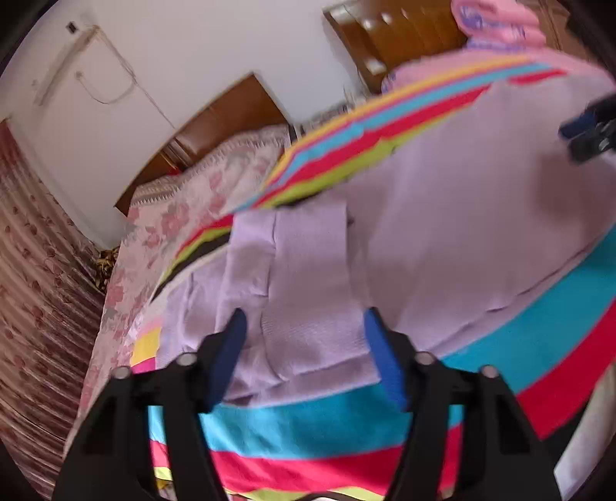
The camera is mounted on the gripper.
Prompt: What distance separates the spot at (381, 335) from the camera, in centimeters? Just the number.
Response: 9.2

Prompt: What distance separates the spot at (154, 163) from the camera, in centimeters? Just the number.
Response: 138.6

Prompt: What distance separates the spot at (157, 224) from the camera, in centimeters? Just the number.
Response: 124.3

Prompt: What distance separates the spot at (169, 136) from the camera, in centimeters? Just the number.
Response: 132.3

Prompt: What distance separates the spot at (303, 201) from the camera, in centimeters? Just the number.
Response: 29.8

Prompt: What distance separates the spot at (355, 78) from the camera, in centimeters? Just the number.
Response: 127.4

